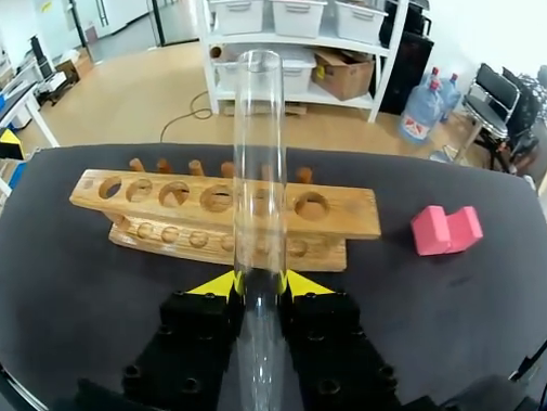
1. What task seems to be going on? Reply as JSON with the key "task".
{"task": "placing a test tube in a wooden rack"}
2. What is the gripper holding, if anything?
The gripper is holding a clear test tube.
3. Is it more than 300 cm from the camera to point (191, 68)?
no
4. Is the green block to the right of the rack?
The block there is pink, not green.
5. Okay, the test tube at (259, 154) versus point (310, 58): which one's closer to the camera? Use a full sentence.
Between the test tube at (259, 154) and point (310, 58), the one that comes first in depth is the test tube at (259, 154).
